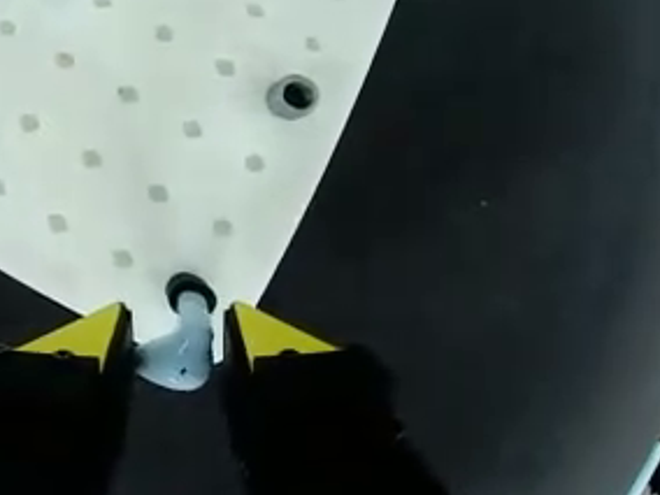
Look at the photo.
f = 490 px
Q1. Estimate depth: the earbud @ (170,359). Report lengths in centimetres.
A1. It's 9.8 centimetres away.

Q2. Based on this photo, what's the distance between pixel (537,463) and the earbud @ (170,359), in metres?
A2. I get 0.209 metres.

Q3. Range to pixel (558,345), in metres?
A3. Somewhere near 0.209 metres.

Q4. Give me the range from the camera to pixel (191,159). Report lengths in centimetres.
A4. Somewhere near 12.7 centimetres.

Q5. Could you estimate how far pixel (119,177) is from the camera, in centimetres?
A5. Roughly 12.0 centimetres from the viewpoint.

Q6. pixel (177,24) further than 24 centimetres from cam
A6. No

